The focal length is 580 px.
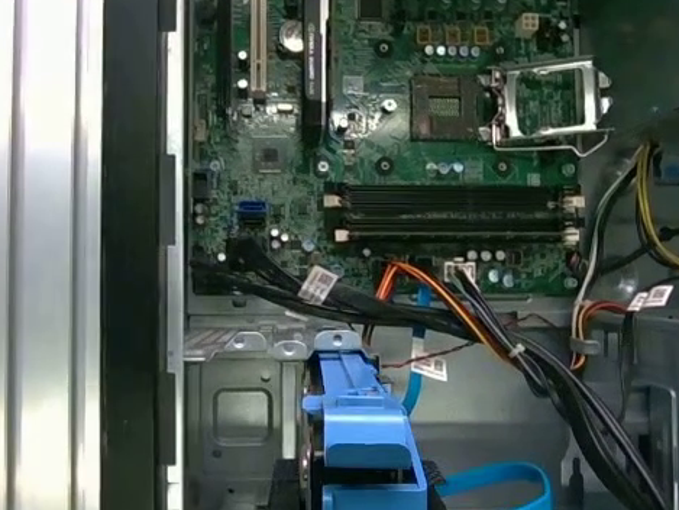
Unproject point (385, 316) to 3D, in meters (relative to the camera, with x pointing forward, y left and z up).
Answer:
(0.295, -0.023, -0.031)

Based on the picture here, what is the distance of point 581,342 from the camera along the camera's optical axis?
341 millimetres

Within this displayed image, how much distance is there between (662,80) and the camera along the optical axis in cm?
30.3

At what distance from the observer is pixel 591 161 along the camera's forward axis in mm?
384

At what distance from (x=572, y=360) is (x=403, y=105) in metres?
0.188

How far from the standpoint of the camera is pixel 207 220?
34.8cm

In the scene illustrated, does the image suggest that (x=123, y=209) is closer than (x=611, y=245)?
Yes

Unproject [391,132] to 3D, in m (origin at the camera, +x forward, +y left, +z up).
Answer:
(0.363, -0.032, 0.077)

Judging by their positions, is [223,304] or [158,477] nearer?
[158,477]

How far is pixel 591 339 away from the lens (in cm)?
34.8

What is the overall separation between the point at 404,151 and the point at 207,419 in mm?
209

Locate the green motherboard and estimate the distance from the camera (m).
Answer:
(435, 99), 0.366 m

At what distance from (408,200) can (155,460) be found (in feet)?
0.724

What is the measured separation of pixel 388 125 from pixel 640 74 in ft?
0.465

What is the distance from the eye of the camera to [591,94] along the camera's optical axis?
35.0cm

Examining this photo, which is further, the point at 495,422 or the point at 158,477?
the point at 495,422

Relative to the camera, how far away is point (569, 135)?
1.163ft

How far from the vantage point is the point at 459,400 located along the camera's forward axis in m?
0.377
